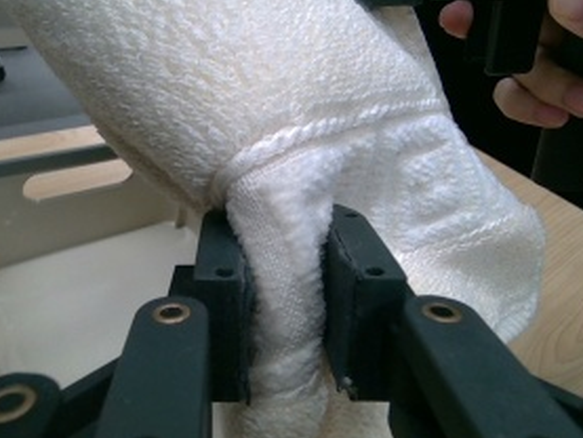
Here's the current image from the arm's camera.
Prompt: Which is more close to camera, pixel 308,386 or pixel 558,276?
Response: pixel 308,386

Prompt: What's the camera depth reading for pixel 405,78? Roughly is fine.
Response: 12 cm

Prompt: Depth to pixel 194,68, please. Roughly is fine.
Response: 9 cm

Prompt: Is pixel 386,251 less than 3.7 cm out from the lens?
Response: nope

